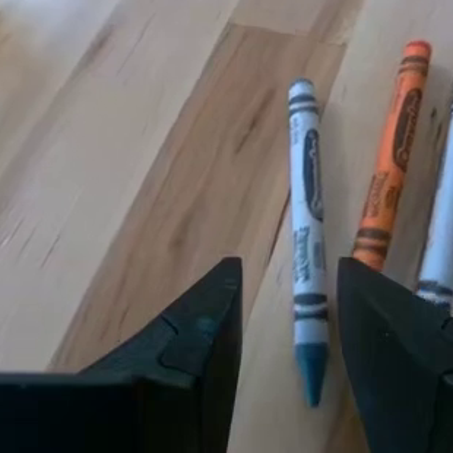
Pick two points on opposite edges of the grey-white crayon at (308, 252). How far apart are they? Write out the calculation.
True span ≈ 9.3 cm
Edge pixels: (303, 79), (313, 405)
Span in pixels = √((313 − 303)² + (405 − 79)²) = 326 px
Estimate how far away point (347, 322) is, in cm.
9.3
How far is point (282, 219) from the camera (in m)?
0.13
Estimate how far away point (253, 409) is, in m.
0.11
